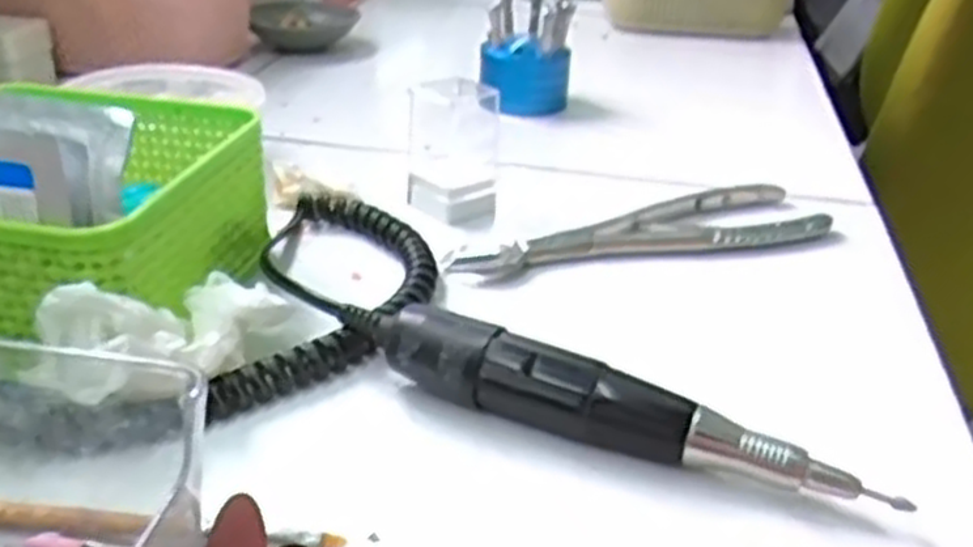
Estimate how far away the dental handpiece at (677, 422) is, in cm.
31.1
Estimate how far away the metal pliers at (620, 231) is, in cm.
44.9
